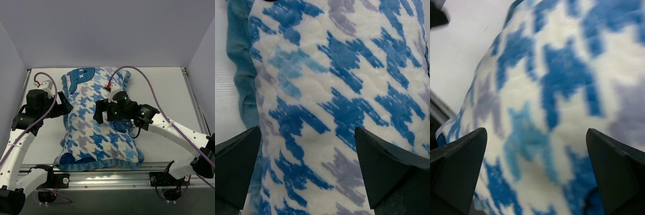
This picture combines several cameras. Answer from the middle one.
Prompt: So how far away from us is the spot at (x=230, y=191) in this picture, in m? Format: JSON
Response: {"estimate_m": 0.094}

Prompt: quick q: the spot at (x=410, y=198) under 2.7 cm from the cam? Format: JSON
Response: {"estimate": false}

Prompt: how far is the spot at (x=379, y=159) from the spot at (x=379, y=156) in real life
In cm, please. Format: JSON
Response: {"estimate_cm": 0.2}

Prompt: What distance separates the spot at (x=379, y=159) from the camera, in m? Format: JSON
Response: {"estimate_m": 0.096}

